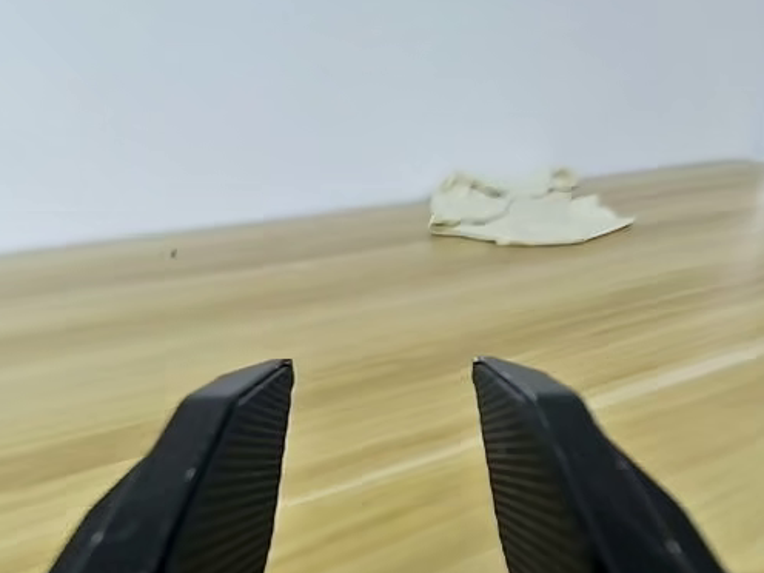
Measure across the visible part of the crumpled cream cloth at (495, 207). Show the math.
Physical size ~ 22.8 cm
Endpoints: (430, 207), (609, 207)
Size in the image = 609 - 430 = 179 px
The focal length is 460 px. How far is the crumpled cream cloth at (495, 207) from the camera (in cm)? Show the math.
Depth = focal length * physical size / size in the image = 460 * 22.8 / 179 = 58.6 cm
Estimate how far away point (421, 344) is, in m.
0.318
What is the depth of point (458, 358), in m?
0.299
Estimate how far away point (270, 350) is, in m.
0.324
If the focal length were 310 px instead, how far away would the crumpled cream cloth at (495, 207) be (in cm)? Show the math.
Depth = focal length * physical size / size in the image = 310 * 22.8 / 179 = 39.5 cm
